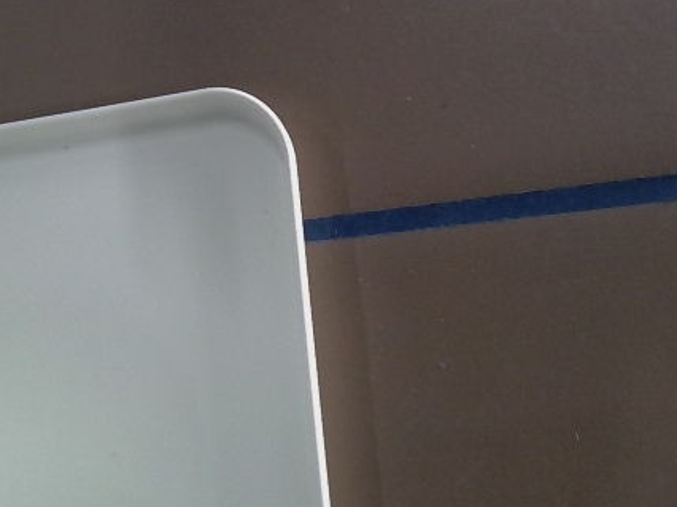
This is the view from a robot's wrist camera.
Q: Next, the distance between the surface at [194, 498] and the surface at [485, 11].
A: 23.1 cm
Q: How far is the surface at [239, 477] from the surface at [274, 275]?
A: 8.3 cm
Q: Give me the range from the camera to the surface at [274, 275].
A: 30.6 cm
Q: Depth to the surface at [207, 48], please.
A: 31.7 cm
